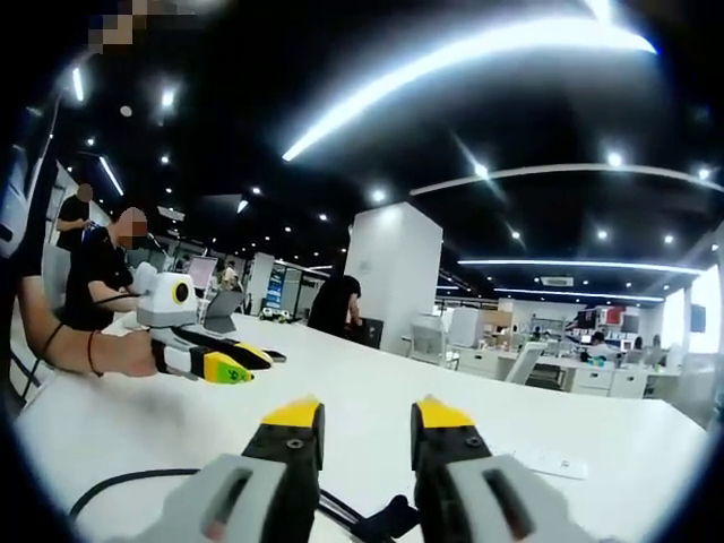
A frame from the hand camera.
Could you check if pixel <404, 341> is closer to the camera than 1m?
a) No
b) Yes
a
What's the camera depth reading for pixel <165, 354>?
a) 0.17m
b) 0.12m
a
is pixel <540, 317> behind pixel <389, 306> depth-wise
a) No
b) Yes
b
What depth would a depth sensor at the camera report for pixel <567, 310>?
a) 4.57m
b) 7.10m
a
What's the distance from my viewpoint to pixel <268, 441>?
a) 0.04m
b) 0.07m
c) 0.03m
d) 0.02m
b
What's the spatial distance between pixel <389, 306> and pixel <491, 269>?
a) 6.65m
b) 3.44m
b
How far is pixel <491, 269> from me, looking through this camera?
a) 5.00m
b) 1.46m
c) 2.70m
a
